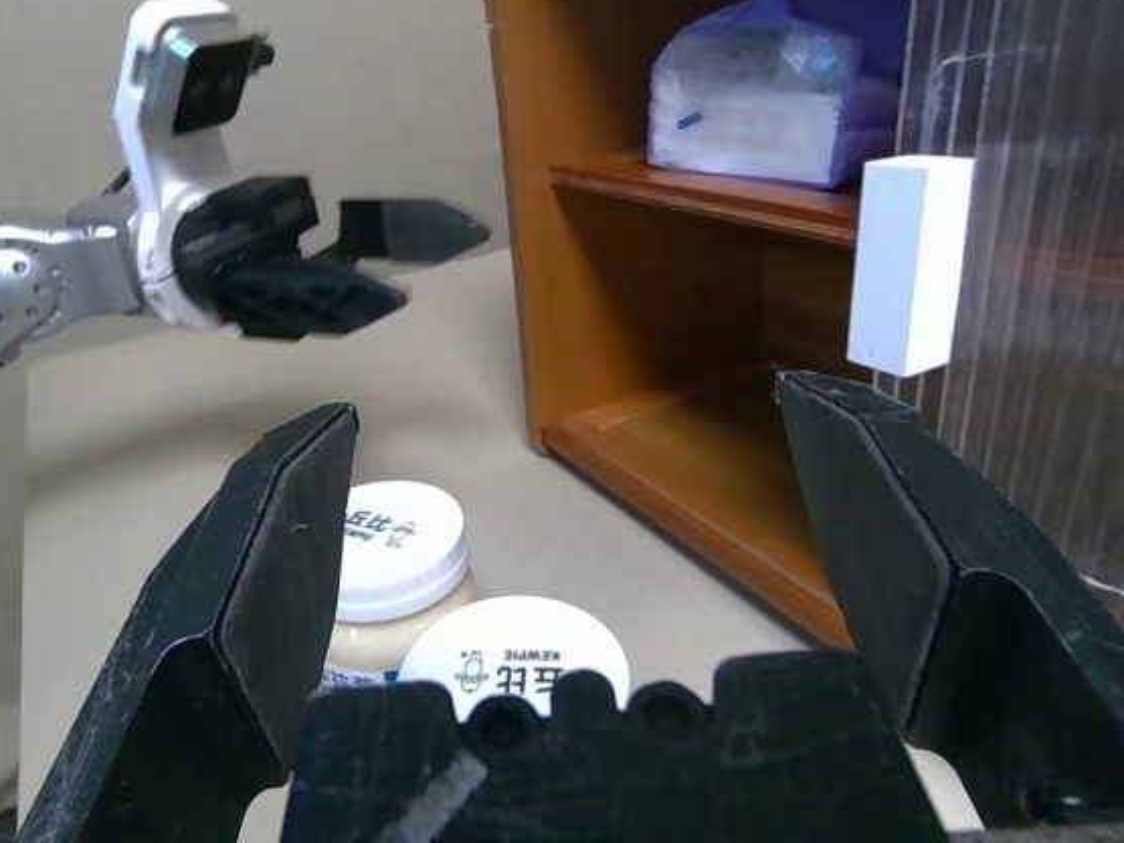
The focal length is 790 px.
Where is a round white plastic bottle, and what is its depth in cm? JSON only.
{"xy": [506, 645], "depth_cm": 18.9}
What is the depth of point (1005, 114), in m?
0.202
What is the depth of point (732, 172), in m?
0.323
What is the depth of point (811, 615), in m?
0.292
